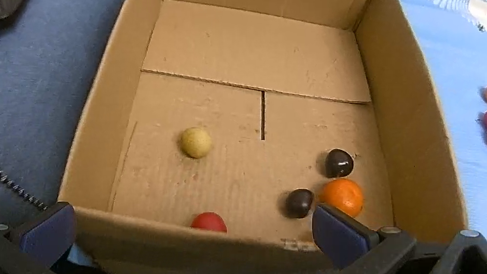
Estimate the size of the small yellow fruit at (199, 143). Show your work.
Physical span ≈ 2.9 cm
Edges: (179, 143), (211, 143)
Span in pixels = 211 - 179 = 32 px
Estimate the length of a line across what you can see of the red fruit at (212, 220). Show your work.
Physical span ≈ 2.5 cm
Edges: (194, 218), (225, 223)
Span in pixels = sqrt((225 - 194)^2 + (223 - 218)^2) = 31 px
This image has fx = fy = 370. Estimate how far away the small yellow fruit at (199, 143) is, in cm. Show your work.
Distance from the camera = focal length * physical span / span in pixels = 370 * 2.9 / 32 = 33.5 cm
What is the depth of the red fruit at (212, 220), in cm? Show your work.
Distance from the camera = focal length * physical span / span in pixels = 370 * 2.5 / 31 = 29.8 cm
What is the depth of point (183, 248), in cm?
21.1
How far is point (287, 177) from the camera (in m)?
0.331
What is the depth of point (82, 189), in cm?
23.2
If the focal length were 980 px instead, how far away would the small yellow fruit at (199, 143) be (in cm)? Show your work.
Distance from the camera = focal length * physical span / span in pixels = 980 * 2.9 / 32 = 88.8 cm
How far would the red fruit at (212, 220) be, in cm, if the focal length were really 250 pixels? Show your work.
Distance from the camera = focal length * physical span / span in pixels = 250 * 2.5 / 31 = 20.2 cm
